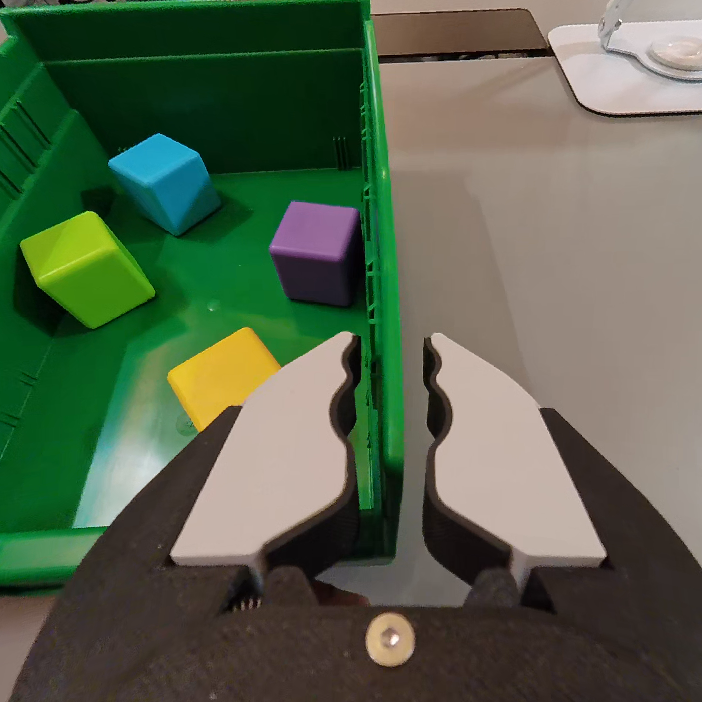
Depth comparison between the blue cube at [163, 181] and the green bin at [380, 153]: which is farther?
The blue cube.

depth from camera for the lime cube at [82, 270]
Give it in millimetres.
233 mm.

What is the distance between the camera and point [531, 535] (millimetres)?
62 mm.

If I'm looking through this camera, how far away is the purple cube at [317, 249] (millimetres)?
218 mm.

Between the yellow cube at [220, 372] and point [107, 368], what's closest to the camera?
The yellow cube at [220, 372].

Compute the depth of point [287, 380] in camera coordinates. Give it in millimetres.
104 mm.

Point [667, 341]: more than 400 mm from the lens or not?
No.

